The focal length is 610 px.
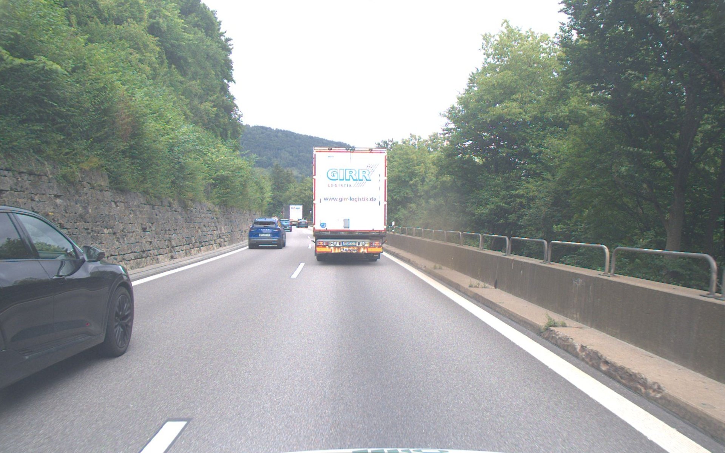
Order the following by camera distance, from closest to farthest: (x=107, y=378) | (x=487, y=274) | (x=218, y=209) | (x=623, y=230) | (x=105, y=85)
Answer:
(x=107, y=378)
(x=487, y=274)
(x=105, y=85)
(x=623, y=230)
(x=218, y=209)

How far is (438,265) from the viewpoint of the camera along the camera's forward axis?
60.4 feet

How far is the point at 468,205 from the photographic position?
3606 centimetres

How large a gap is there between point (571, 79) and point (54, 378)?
1748 centimetres

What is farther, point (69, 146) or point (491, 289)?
point (69, 146)

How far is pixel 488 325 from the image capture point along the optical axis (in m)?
9.13

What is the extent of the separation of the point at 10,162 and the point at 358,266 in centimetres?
1168

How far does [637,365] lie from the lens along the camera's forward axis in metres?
6.11

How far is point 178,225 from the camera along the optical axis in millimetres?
23635

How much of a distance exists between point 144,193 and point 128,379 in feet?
50.0

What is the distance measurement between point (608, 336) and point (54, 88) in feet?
40.0

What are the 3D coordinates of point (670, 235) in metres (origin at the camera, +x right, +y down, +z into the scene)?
(8.90, 0.37, 17.96)

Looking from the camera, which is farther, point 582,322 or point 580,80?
point 580,80

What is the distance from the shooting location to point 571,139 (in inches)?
1015

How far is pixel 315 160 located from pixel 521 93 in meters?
14.4

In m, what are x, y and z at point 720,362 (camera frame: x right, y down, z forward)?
(3.25, 1.23, 5.63)

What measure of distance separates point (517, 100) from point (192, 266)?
59.2 ft

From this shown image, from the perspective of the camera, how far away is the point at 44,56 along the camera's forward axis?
12.5 metres

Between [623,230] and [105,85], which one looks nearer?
[105,85]

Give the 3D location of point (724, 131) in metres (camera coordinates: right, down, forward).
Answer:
(11.77, -2.89, 20.15)

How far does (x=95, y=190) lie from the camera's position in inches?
624

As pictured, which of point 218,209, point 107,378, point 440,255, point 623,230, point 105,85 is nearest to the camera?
point 107,378

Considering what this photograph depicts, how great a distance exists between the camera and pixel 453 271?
17.6 meters
